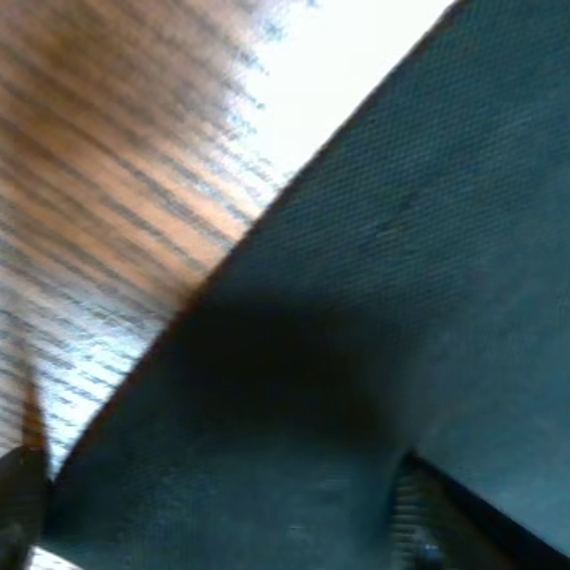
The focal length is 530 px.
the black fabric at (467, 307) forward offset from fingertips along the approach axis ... 9 mm.
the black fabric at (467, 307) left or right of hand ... Right.
